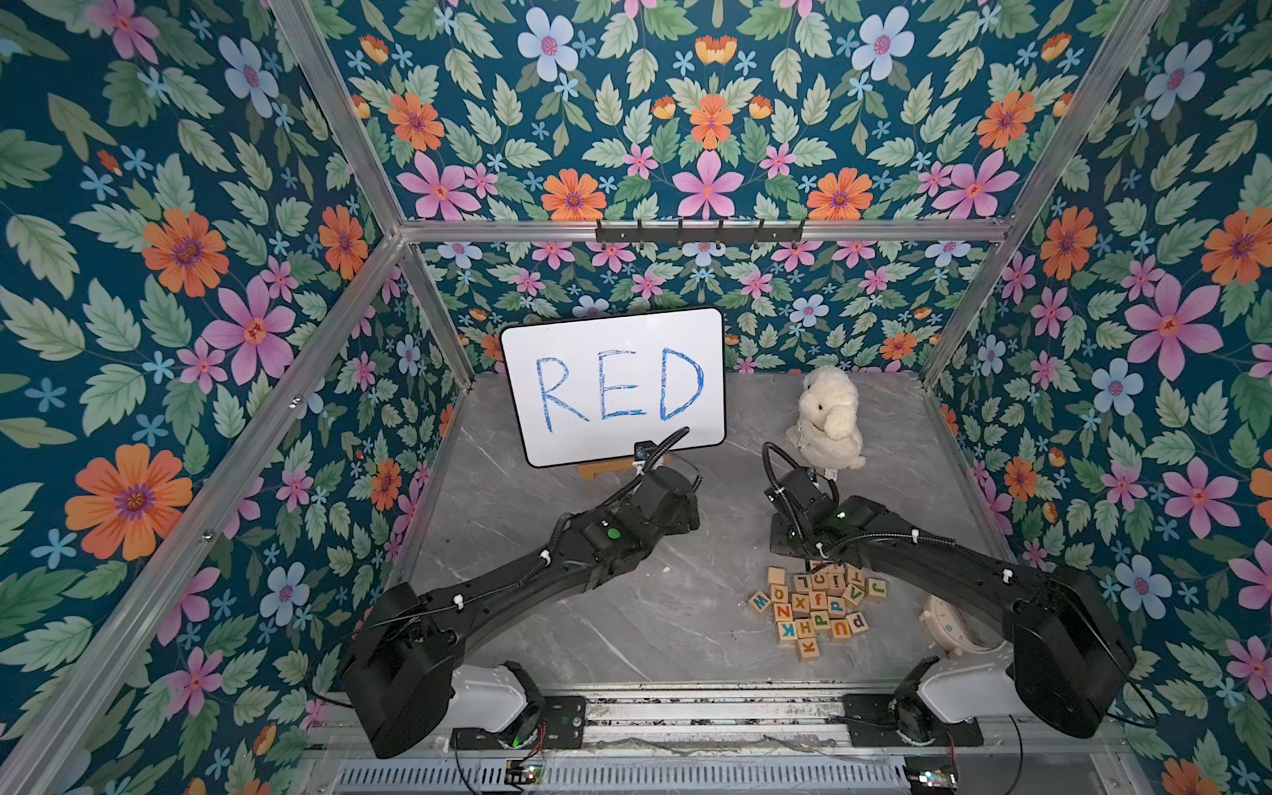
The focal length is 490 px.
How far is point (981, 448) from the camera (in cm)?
108.2
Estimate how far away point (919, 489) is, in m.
1.028
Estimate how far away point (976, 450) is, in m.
1.096
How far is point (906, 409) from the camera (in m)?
1.178
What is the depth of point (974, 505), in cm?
103.5
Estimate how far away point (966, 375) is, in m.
1.120
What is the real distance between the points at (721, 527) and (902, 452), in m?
0.454
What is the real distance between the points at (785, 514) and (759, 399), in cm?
53.4
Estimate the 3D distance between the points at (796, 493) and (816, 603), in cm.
29.2
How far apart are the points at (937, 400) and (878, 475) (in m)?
0.349
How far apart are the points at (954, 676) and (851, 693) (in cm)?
23.5
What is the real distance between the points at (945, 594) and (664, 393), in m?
0.598
